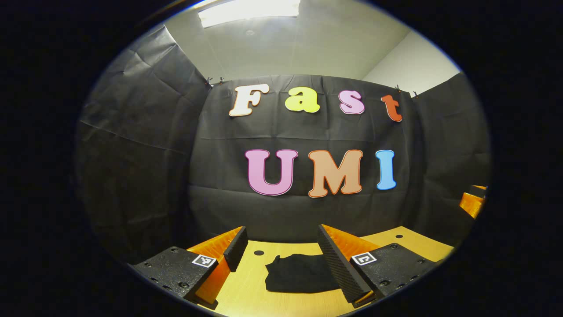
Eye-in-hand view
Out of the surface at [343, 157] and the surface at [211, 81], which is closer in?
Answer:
surface at [343, 157]
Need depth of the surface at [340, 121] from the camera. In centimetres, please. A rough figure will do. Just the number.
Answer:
82
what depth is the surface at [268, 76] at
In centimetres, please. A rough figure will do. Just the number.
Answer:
95
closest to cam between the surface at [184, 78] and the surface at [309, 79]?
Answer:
surface at [184, 78]
